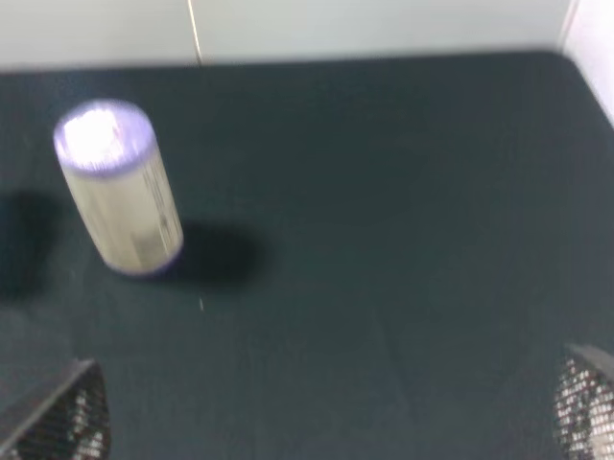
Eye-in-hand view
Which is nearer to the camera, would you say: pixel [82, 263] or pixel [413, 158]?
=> pixel [82, 263]
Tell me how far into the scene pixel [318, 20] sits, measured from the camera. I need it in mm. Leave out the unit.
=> 642
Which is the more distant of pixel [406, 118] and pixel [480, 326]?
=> pixel [406, 118]
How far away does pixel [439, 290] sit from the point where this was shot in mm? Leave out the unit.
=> 456
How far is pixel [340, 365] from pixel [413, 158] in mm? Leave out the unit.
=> 233
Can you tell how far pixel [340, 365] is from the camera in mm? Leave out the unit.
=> 413
